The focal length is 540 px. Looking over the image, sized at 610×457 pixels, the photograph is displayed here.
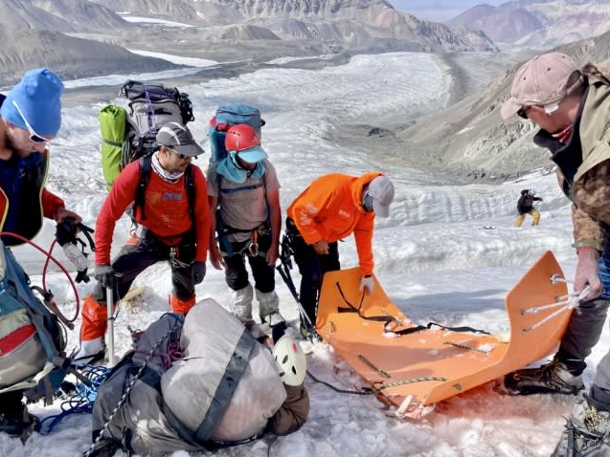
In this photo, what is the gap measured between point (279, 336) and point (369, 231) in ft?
3.41

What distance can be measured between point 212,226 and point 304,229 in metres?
0.66

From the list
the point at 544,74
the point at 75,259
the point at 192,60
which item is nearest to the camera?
the point at 544,74

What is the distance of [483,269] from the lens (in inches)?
243

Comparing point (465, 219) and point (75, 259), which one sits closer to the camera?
point (75, 259)

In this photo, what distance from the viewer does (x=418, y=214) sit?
9.67 metres

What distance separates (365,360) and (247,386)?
1.21m

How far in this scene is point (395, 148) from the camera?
17228mm

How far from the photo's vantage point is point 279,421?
2.48m

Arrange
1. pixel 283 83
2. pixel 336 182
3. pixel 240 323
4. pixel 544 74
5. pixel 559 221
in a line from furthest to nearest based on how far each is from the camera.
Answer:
pixel 283 83 > pixel 559 221 > pixel 336 182 > pixel 240 323 > pixel 544 74

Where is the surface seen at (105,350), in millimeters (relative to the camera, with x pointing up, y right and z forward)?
(-835, -1362, 3656)

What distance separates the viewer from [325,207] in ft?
12.6

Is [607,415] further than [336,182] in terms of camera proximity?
No

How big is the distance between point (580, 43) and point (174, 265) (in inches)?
986

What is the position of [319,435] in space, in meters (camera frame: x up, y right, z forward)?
(-1.02, 0.07, 2.64)

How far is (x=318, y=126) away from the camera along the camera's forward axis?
20.1 meters

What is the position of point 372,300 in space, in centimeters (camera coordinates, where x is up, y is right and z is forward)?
(-55, 51, 409)

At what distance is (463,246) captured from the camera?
656cm

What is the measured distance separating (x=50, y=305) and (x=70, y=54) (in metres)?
50.2

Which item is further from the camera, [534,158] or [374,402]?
[534,158]

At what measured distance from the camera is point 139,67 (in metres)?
43.3

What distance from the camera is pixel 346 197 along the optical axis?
154 inches

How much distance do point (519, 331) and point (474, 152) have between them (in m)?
13.0
